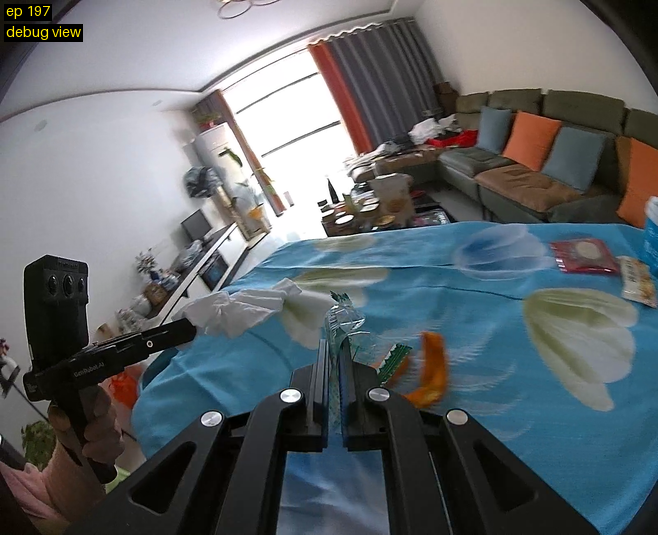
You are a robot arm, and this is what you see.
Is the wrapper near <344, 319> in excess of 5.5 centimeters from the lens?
yes

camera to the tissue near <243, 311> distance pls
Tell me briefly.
About 17.3 centimeters.

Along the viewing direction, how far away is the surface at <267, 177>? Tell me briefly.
The camera is 337.7 centimeters from the surface at <267, 177>.

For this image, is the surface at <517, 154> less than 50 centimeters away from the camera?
no

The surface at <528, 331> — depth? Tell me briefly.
16.1 centimeters from the camera.

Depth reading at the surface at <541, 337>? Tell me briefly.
Roughly 14.9 centimeters from the viewpoint.

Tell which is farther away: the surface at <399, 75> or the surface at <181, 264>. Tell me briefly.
My answer is the surface at <399, 75>.

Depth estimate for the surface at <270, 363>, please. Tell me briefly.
About 26.0 centimeters from the camera.

